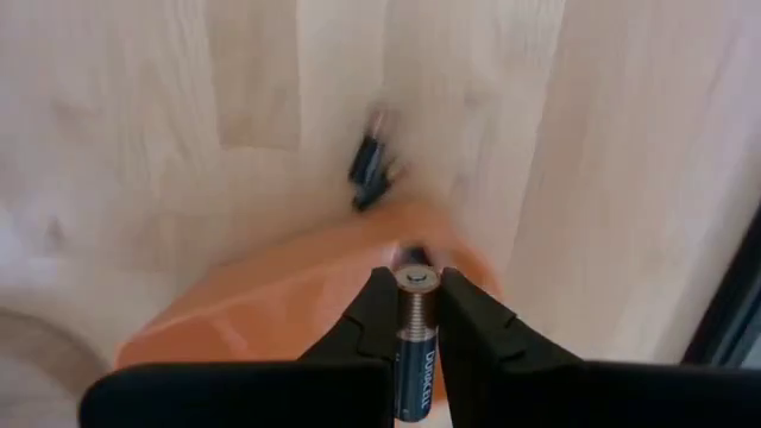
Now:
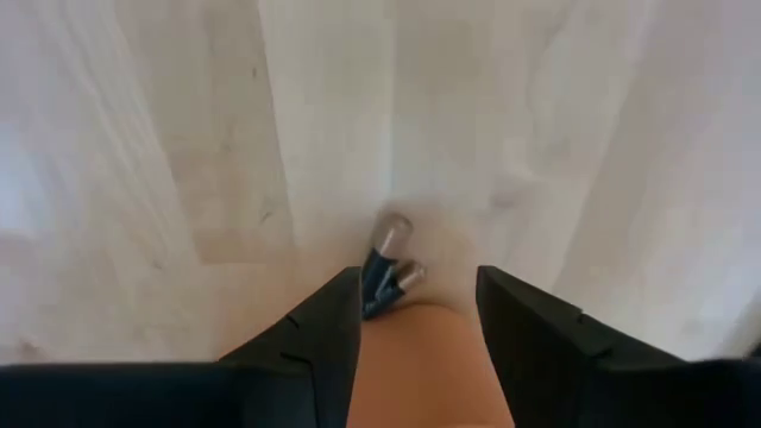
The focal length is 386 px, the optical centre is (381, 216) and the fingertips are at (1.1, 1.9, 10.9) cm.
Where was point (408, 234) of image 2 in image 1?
[395, 124]
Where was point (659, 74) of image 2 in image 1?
out of view
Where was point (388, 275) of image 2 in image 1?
[377, 156]
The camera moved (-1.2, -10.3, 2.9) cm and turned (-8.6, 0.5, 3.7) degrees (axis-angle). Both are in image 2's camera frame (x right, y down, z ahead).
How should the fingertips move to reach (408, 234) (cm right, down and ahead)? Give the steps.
Same point in image 1: (395, 124)
Lens distortion: small
With the camera's turn undone = (395, 124) rotated by (8.6, -0.5, -3.7) degrees = (384, 59)
Disparity in y = 59 - 234 = -175 px
Pixels from centre = 59 - 216 = -157 px
Depth = (focal length * move down - pixels from centre * move ahead) / disparity = (386 * (-10.3) - (-157) * 2.9) / (-175) = (-3975.8 - (-455.3)) / (-175) = -3520.5 / (-175) = 20.1 cm
Right of the camera = (x - centre x) * depth / focal length = (408 - 381) * 20.1 / 386 = 1.4 cm
Down from the camera = (y - centre y) * depth / focal length = (234 - 216) * 20.1 / 386 = 0.9 cm
Offset = (right, down, depth) - fingertips = (1.4, 0.9, 20.1) - (1.1, 1.9, 10.9) = (0.3, -1.0, 9.2) cm
Would the fingertips close on that exact spot? no
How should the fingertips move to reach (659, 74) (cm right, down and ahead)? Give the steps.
Same point in image 1: out of view, so can't triangulate
Depth by eye ≈ 16.0 cm
Right of the camera ≈ 11.7 cm
Down from the camera ≈ -6.0 cm
Offset = (right, down, depth) - fingertips = (11.7, -6.0, 16.0) - (1.1, 1.9, 10.9) = (10.6, -7.9, 5.1) cm
Would the fingertips close on that exact spot? no
